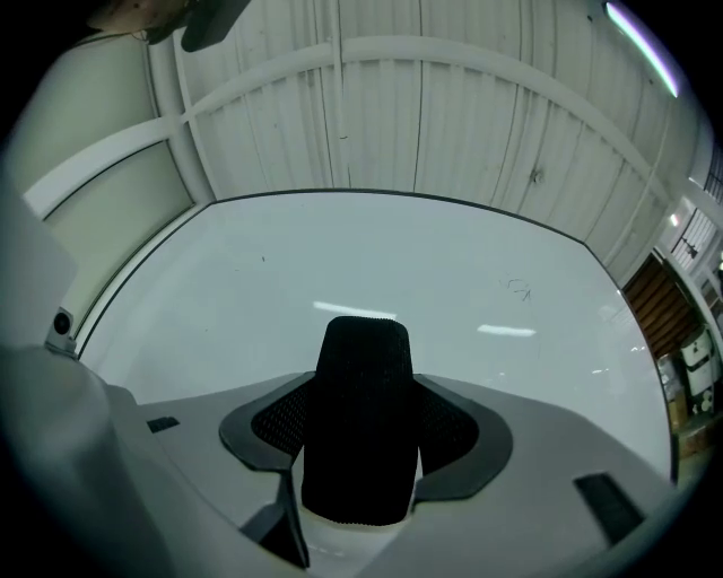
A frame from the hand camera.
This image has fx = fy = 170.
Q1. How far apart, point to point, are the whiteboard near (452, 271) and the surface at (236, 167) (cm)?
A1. 198.6 centimeters.

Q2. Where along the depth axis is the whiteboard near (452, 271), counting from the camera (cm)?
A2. 18.2 centimeters.

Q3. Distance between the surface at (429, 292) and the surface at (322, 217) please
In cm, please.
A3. 21.3 centimeters.

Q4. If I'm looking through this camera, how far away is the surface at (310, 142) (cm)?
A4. 109.3 centimeters.

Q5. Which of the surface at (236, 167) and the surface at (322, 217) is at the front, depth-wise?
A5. The surface at (322, 217).

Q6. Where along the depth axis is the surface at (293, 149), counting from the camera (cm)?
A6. 113.9 centimeters.

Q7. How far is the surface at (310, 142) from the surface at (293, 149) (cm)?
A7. 16.7 centimeters.

